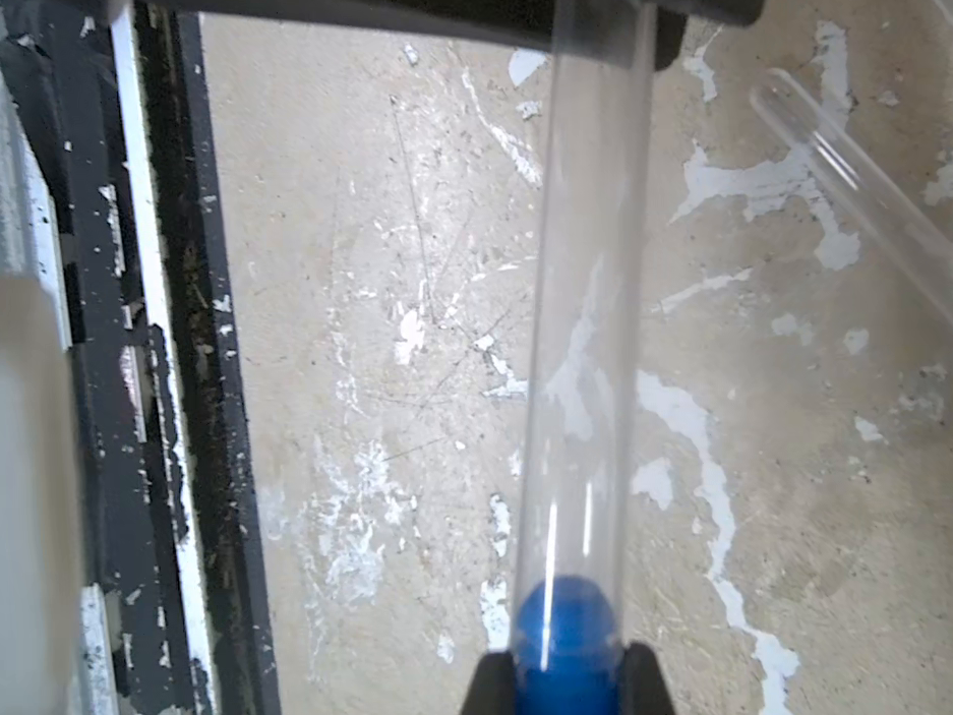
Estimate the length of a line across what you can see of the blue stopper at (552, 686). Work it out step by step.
True span ~ 1.2 cm
Edges: (518, 686), (615, 686)
Apparent span = 615 - 518 = 97 px
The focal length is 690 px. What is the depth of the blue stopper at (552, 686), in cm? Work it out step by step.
Depth = focal length * true span / apparent span = 690 * 1.2 / 97 = 8.5 cm
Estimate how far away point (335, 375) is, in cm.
25.5
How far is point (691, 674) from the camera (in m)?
0.230
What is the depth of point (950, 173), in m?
0.208
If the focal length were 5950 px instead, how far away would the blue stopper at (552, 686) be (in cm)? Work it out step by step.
Depth = focal length * true span / apparent span = 5950 * 1.2 / 97 = 73.6 cm
